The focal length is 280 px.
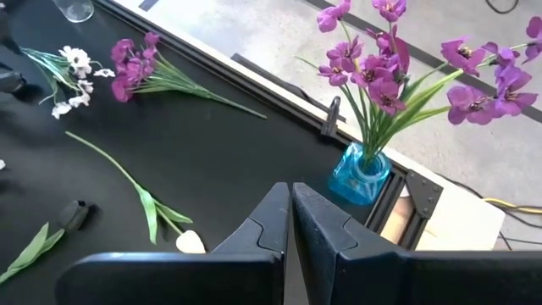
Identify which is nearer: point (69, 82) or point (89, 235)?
point (89, 235)

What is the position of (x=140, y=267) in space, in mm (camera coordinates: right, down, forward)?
(-16, 14, 33)

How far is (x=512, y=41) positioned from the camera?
1.60 metres

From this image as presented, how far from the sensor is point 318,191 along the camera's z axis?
1.514 feet

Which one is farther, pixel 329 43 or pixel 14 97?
pixel 329 43

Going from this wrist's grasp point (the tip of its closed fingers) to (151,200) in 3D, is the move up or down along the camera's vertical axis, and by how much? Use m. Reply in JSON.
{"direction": "down", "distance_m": 0.062}

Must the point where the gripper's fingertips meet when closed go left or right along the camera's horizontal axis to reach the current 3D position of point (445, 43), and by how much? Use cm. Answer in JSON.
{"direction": "right", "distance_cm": 10.4}

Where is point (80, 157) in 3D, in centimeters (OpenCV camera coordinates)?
(-33.0, 1.3, 47.9)

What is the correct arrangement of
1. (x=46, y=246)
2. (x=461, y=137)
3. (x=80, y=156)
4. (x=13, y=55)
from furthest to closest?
(x=461, y=137) > (x=13, y=55) > (x=80, y=156) > (x=46, y=246)

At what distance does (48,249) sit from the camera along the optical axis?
426mm

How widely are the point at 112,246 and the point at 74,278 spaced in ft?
1.57

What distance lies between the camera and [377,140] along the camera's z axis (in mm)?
309

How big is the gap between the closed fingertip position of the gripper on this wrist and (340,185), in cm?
30.5

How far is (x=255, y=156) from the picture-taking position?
481 millimetres

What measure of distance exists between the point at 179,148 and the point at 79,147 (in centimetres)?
18.1

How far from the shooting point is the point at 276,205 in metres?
0.08

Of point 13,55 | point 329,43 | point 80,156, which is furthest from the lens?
point 329,43

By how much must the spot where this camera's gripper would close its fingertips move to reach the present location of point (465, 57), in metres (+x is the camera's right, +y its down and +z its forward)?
(0.120, -0.080, 0.071)

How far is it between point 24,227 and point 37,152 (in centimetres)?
13.0

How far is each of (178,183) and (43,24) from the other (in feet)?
1.53

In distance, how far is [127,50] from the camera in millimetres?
517

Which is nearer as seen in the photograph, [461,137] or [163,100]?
[163,100]

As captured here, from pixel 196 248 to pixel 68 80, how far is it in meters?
0.40

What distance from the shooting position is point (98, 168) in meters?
0.47

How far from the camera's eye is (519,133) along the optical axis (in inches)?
55.47

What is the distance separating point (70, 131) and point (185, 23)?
1.36 metres

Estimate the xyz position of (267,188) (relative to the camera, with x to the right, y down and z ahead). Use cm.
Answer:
(-0.3, 6.5, 46.3)
